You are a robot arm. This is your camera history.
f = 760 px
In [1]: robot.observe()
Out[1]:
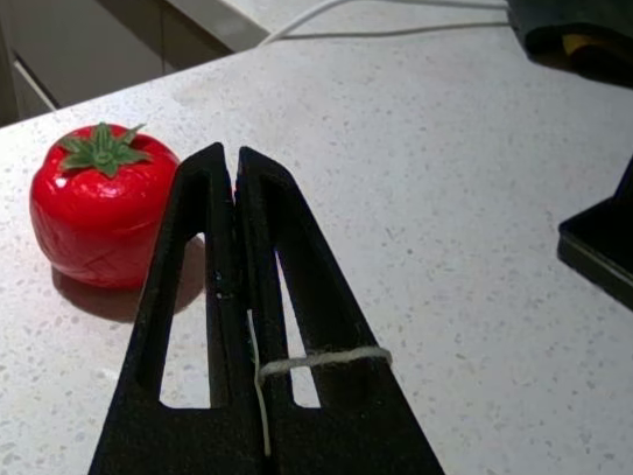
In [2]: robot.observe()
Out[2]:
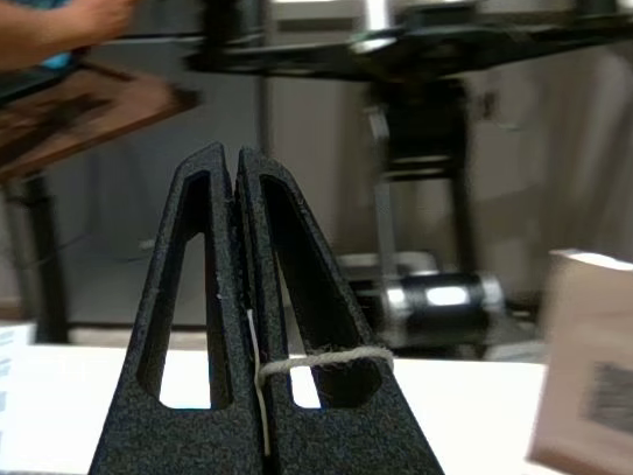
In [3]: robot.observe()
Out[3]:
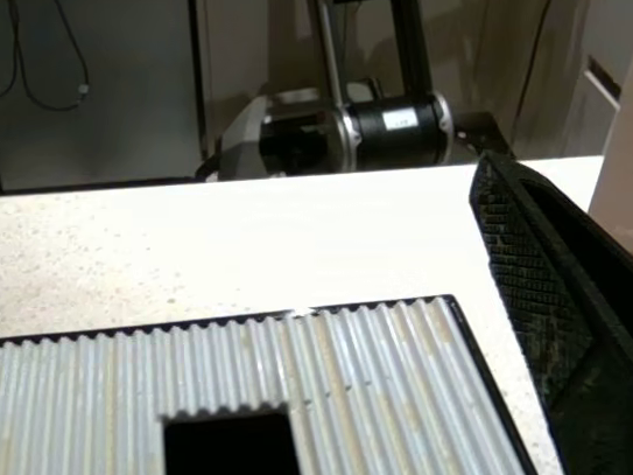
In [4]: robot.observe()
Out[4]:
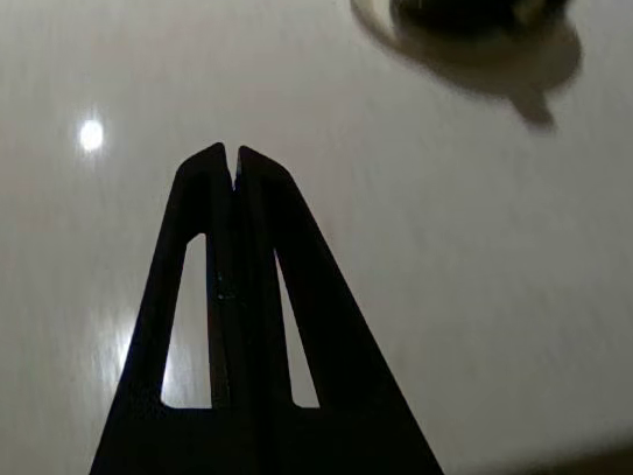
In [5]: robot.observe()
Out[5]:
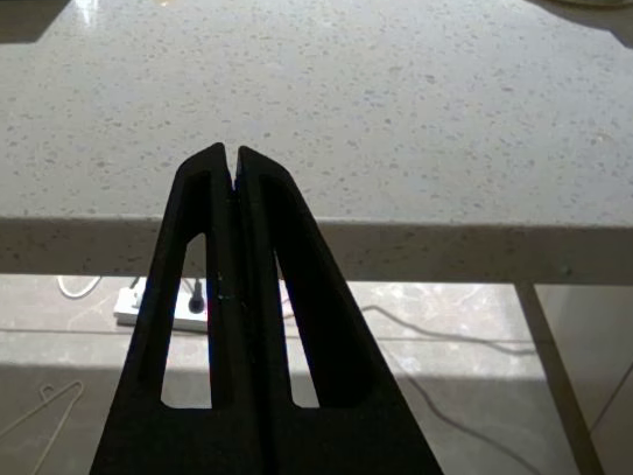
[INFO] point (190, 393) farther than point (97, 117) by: 77 centimeters
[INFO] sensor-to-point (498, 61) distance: 44 centimeters
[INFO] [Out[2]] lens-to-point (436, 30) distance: 121 centimeters
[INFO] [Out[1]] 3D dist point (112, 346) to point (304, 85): 24 centimeters
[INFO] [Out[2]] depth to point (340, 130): 179 centimeters
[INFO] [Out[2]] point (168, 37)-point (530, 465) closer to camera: point (530, 465)
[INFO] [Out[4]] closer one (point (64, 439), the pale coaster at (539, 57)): point (64, 439)
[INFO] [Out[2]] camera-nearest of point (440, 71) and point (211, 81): point (440, 71)
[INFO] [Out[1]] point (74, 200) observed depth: 32 centimeters
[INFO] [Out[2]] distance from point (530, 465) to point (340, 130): 134 centimeters
